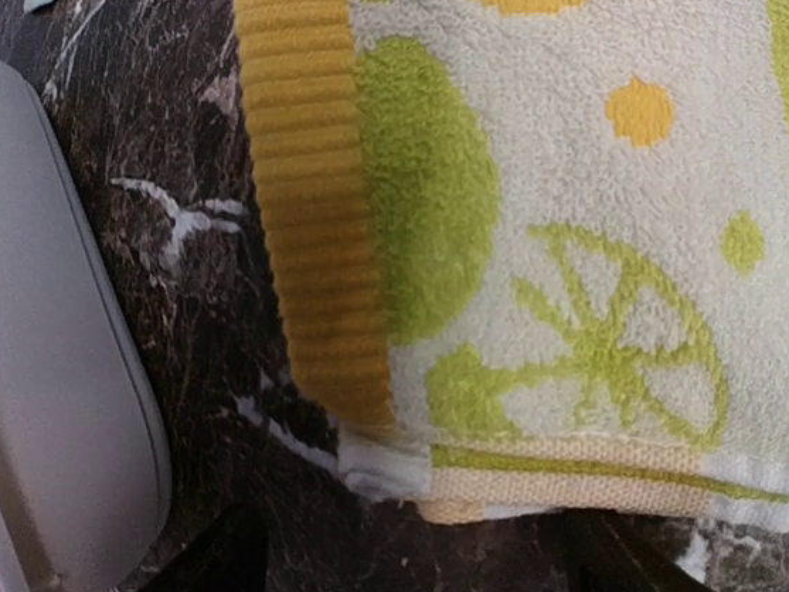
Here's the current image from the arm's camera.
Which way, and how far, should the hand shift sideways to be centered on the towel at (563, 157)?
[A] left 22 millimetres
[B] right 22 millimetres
B
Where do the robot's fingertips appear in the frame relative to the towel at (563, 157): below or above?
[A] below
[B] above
A
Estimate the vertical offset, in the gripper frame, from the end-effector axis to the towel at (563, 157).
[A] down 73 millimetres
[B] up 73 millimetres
B
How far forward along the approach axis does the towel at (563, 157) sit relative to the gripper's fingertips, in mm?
11 millimetres
